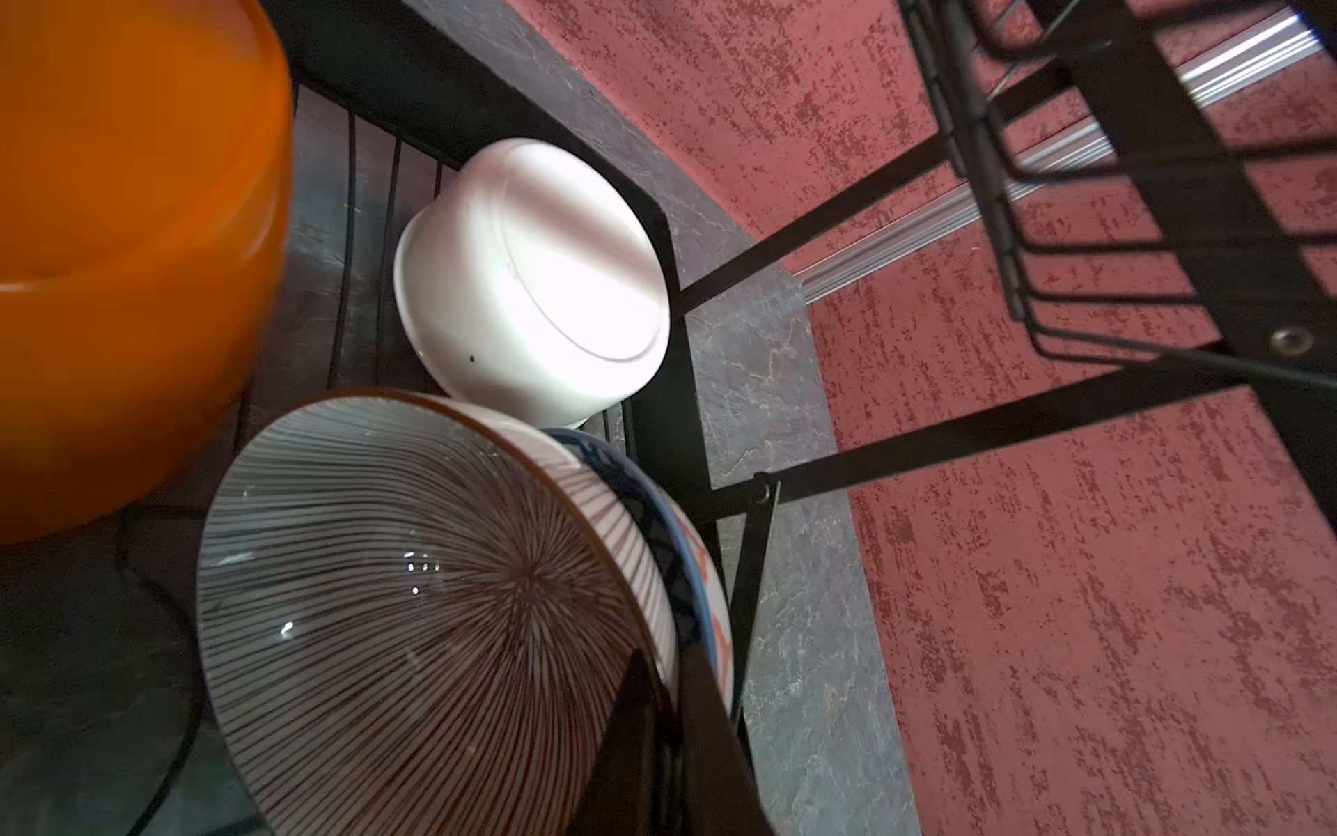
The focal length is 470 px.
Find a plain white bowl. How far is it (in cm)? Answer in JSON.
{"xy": [535, 283], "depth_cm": 15.7}
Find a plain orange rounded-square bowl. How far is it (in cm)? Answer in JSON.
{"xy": [122, 253], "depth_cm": 6.4}
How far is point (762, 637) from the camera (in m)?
0.34
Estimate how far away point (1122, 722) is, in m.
0.42
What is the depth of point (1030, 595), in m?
0.47
